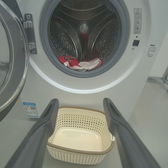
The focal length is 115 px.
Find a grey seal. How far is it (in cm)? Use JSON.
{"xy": [90, 74], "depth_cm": 46.8}
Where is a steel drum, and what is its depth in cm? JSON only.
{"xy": [83, 30], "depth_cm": 66.7}
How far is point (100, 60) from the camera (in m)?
0.477
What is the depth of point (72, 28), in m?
0.650
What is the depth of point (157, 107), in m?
0.968
